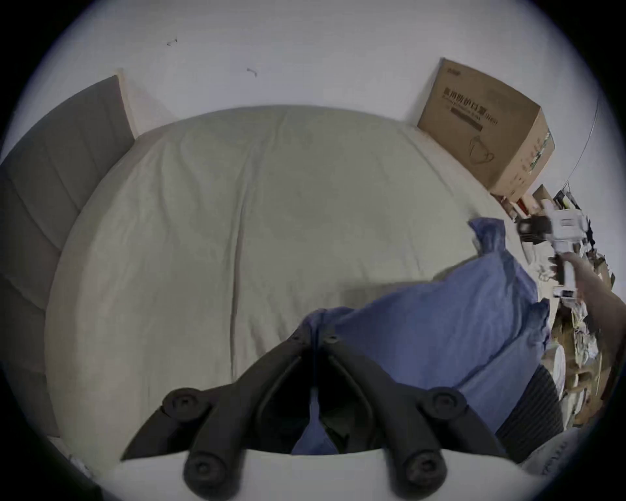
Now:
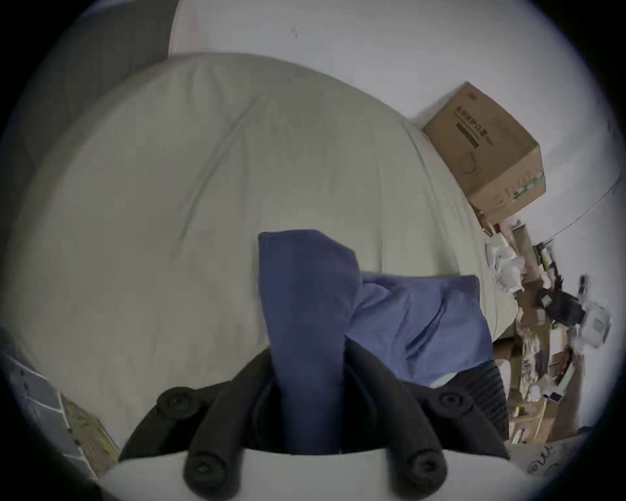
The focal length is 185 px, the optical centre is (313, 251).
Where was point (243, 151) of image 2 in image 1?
[244, 273]
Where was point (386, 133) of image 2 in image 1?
[392, 154]
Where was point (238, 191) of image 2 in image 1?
[260, 346]
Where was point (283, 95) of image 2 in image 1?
[265, 148]
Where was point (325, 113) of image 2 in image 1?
[322, 157]
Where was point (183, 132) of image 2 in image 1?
[163, 256]
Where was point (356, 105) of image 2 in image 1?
[348, 128]
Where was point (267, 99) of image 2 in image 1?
[248, 162]
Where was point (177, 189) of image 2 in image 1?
[189, 357]
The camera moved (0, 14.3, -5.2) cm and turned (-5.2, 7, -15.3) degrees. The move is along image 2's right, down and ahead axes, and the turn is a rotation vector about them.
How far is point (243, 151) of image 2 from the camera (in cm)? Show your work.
In image 1: (244, 273)
Lens distortion: too large to triangulate
Estimated depth ≈ 25.9 cm
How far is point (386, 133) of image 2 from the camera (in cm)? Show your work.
In image 1: (392, 154)
Lens distortion: too large to triangulate
Estimated depth ≈ 53.2 cm
